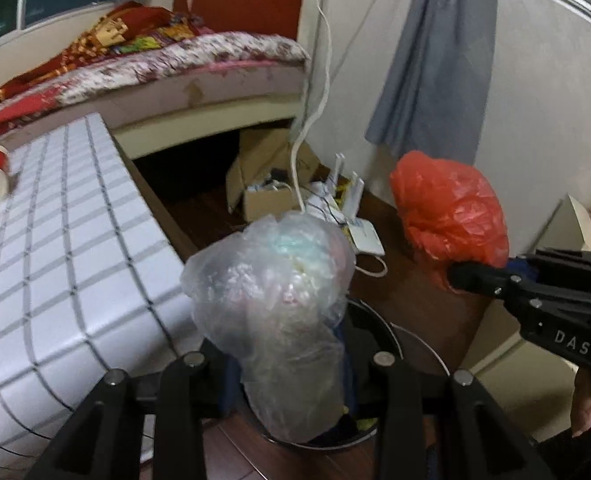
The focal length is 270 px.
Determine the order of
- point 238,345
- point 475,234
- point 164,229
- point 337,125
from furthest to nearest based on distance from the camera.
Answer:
point 337,125 > point 164,229 > point 475,234 > point 238,345

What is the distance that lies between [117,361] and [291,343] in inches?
4.71

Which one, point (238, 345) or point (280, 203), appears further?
point (280, 203)

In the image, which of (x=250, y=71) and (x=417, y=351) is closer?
(x=417, y=351)

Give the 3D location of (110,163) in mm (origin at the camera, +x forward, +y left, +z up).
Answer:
(250, 212, 88)

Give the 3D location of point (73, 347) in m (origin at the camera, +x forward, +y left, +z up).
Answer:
(0.108, 0.127, -0.062)

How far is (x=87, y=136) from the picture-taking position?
318mm

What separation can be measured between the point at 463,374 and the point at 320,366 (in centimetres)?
4.7

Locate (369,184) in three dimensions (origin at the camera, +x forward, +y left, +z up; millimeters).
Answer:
(938, -265, 198)

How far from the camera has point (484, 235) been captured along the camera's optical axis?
12.5 cm

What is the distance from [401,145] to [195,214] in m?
0.671

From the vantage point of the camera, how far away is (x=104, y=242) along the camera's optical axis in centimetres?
16.5

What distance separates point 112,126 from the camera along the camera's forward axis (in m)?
0.505

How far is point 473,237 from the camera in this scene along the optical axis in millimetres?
127

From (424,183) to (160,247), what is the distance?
170 mm

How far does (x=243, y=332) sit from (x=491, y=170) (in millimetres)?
783

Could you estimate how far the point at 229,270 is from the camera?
0.084 m

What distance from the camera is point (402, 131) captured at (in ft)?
1.969

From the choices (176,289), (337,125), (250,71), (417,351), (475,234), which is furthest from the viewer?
(337,125)

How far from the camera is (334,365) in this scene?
8.4cm

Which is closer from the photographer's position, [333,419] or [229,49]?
[333,419]

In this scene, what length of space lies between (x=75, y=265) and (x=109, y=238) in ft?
0.113

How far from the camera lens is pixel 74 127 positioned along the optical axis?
0.355 meters
